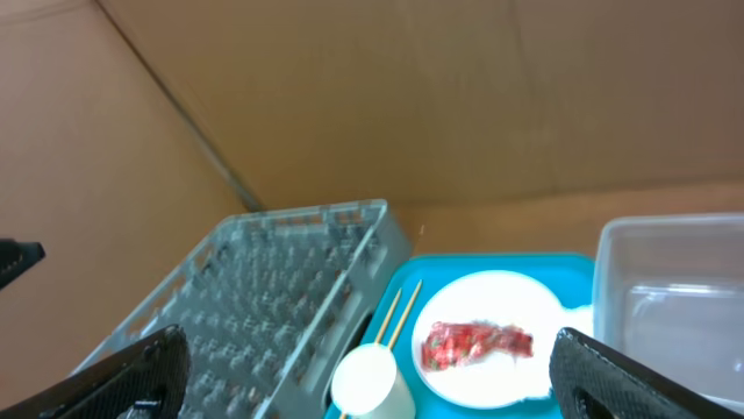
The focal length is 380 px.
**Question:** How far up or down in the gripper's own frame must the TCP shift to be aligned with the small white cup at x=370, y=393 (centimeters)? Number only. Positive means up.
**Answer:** -26.1

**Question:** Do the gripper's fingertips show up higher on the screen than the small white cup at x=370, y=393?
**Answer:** yes

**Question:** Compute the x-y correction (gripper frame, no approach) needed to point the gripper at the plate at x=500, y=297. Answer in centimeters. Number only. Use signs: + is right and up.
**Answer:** (17.0, -23.8)

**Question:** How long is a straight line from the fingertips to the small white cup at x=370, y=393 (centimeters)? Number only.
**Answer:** 32.8

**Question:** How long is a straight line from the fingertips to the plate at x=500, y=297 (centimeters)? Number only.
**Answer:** 43.9

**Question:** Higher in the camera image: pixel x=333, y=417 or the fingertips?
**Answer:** the fingertips

